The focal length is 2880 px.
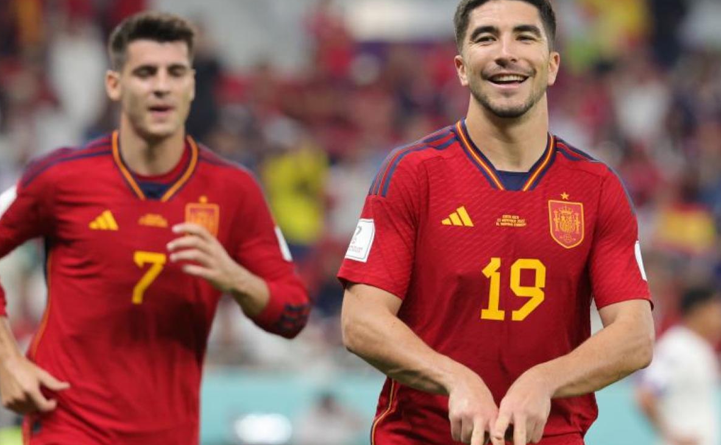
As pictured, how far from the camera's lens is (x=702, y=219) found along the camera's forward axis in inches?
1085

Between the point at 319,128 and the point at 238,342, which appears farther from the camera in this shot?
the point at 319,128

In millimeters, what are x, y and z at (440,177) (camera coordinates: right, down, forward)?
(245, -137, 8828)

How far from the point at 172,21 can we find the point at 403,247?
358cm

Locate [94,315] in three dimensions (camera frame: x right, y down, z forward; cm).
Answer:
(-104, 36, 1122)

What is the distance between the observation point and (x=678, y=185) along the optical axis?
94.5 feet

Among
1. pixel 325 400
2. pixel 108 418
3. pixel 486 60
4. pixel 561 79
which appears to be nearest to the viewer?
pixel 486 60

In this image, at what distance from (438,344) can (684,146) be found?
74.6 ft

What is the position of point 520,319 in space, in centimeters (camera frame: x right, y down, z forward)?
(49, 29, 876)

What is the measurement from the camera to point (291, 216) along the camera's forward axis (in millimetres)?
26936

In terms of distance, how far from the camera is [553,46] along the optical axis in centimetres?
895

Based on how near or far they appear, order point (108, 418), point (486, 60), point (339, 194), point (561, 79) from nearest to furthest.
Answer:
point (486, 60) < point (108, 418) < point (339, 194) < point (561, 79)

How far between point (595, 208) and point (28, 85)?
19.6 m

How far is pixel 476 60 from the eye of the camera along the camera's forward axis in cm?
863

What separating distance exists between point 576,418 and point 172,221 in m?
2.99

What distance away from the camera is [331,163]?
28.3m

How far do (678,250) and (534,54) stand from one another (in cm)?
1778

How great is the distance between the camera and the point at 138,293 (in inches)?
444

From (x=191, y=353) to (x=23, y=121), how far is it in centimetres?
1638

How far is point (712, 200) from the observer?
28.6 m

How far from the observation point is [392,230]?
8680 millimetres

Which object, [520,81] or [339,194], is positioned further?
[339,194]

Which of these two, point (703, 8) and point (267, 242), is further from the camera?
point (703, 8)
